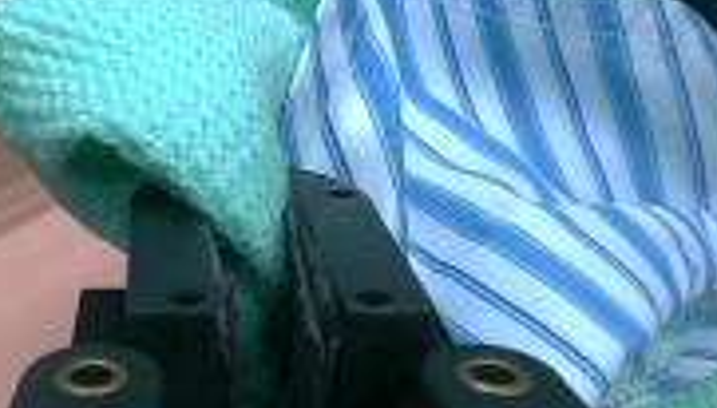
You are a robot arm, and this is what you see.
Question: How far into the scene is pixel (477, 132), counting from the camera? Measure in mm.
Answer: 140 mm

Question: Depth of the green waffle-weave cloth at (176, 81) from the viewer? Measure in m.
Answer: 0.089 m

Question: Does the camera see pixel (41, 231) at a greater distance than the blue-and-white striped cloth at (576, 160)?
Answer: yes

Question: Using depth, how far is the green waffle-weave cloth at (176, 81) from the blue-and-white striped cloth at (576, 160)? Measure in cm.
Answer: 7.6 cm

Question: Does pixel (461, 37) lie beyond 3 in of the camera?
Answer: yes

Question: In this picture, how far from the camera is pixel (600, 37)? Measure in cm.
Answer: 14.4 cm

